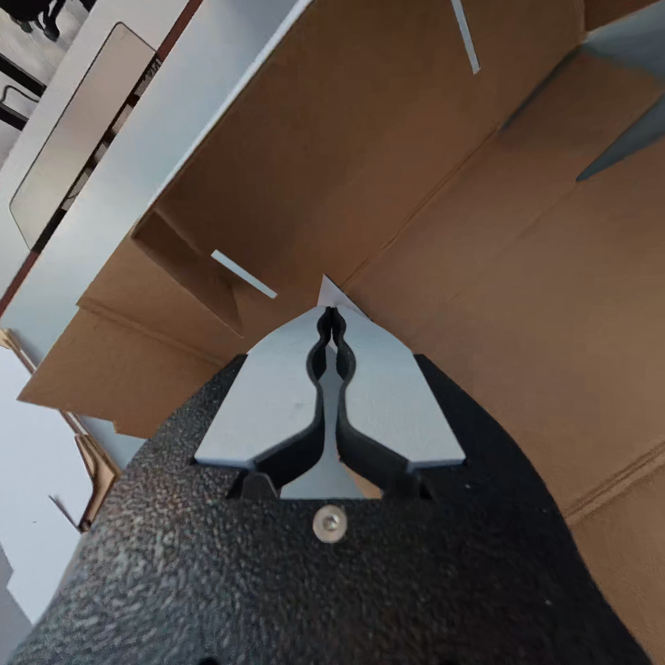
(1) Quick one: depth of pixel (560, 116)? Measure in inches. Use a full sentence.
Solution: In this image, the depth of pixel (560, 116) is roughly 6 in.
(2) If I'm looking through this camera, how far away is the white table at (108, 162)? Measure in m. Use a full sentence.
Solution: Looking through the camera, the white table at (108, 162) is about 0.28 m away.
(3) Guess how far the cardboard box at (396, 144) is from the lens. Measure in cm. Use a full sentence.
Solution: From where the picture was taken, the cardboard box at (396, 144) is about 14 cm away.
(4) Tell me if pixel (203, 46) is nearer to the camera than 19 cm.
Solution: nope
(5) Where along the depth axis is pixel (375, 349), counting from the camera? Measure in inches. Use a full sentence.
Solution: Relative to the camera, pixel (375, 349) sits at a depth of 4 in.
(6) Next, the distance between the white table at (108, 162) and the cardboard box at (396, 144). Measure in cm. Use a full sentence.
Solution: The estimated distance from the cardboard box at (396, 144) to the white table at (108, 162) is 31 cm.
